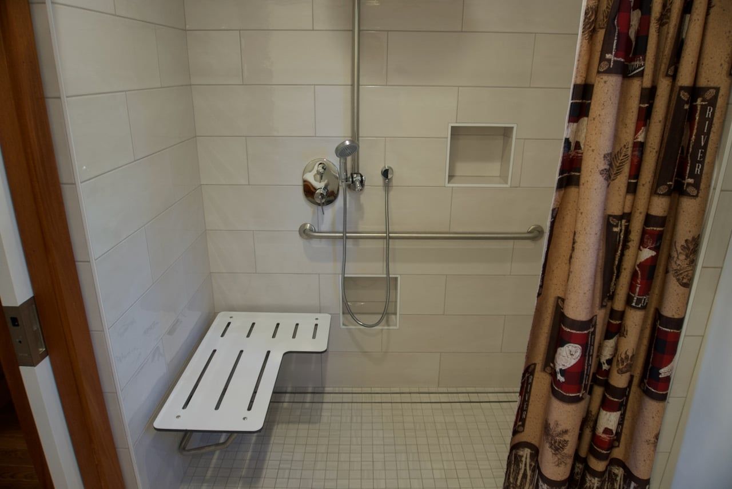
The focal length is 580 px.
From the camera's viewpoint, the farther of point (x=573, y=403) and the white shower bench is the white shower bench.
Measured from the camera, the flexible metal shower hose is two hundred thirty-nine centimetres away.
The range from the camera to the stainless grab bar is two hundred thirty-eight centimetres.
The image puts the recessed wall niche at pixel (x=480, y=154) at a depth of two hundred forty centimetres.
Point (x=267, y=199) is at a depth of two hundred thirty-six centimetres.
